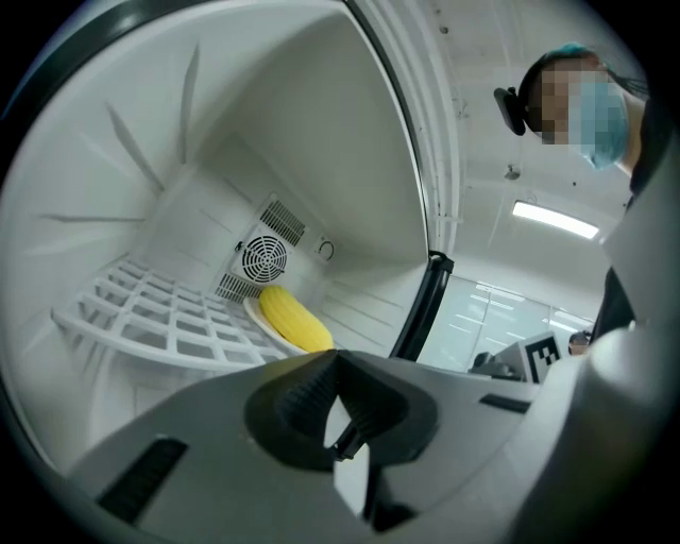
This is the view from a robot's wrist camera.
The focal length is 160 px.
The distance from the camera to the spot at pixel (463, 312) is 2.39 m.
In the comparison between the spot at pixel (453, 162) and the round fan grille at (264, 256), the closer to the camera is the round fan grille at (264, 256).
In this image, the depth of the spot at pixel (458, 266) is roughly 2.57 m.
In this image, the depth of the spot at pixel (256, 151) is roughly 0.19 m.
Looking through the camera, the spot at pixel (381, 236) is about 0.29 m away.
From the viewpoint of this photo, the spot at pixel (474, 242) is 2.45 m away.
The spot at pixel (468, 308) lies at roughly 2.39 m from the camera.
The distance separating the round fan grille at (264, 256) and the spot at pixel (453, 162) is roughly 1.94 m.
